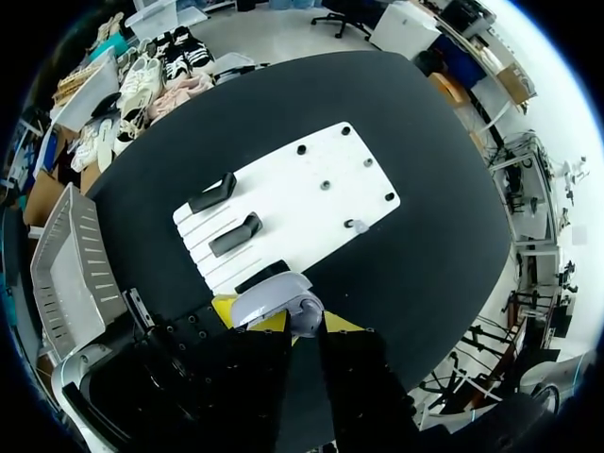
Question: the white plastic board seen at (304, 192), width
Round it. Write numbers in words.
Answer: sixteen centimetres

